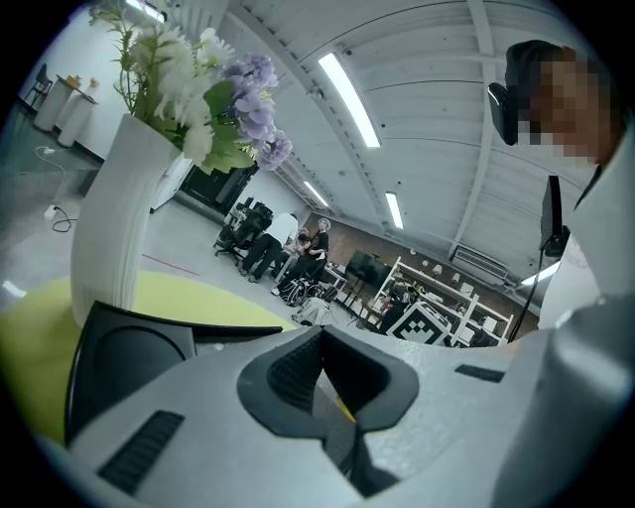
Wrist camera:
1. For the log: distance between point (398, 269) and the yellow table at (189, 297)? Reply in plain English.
The segment joining point (398, 269) and the yellow table at (189, 297) has a length of 13.5 ft.
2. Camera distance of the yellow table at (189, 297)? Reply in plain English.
The yellow table at (189, 297) sits 0.9 ft from the camera.
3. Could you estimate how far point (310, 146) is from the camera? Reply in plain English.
From the look of it, point (310, 146) is 10.0 ft from the camera.
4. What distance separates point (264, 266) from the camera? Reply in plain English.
From the look of it, point (264, 266) is 7.5 ft from the camera.
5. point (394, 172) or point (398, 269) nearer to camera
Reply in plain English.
Of the two, point (394, 172) and point (398, 269), the one nearest the camera is point (394, 172).
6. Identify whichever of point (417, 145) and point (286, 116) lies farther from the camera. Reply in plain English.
Comparing point (286, 116) and point (417, 145), the more distant object is point (286, 116).
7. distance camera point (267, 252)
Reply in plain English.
The image puts point (267, 252) at a depth of 7.5 ft.
